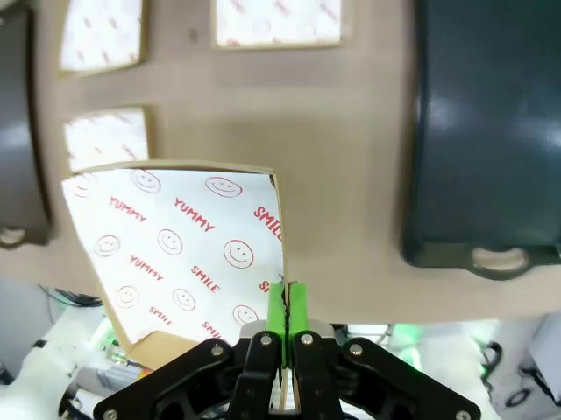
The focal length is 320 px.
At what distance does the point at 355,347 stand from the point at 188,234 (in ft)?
0.306

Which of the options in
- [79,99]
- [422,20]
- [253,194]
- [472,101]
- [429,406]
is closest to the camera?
[429,406]

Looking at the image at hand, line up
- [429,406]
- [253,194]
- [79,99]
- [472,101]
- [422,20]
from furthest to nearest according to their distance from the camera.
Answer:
1. [79,99]
2. [472,101]
3. [422,20]
4. [253,194]
5. [429,406]

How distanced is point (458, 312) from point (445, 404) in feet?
1.247

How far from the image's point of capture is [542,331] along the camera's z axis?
1.326 meters

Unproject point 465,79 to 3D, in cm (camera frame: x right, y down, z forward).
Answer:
(19.0, -14.2, 26.7)

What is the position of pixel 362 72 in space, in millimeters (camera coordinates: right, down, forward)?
(81, -144, 287)

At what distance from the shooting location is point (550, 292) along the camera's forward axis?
0.352 metres

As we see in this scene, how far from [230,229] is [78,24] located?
0.370 meters

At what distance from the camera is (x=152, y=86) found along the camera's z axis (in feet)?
1.039

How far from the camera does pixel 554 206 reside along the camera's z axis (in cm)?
30.2

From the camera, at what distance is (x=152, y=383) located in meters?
0.079

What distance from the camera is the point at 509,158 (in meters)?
0.290

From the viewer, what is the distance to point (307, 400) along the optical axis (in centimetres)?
7.7

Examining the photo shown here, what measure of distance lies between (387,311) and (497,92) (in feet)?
0.985

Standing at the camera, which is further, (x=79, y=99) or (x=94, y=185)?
(x=79, y=99)

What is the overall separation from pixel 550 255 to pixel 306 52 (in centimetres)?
40.2

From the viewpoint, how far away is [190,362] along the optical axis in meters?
0.091

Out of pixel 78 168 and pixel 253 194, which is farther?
pixel 78 168

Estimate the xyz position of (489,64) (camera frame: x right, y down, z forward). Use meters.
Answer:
(0.219, -0.161, 0.256)

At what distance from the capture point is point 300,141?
32.3 cm

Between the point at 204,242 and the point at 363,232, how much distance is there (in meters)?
0.240

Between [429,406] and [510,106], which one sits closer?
[429,406]
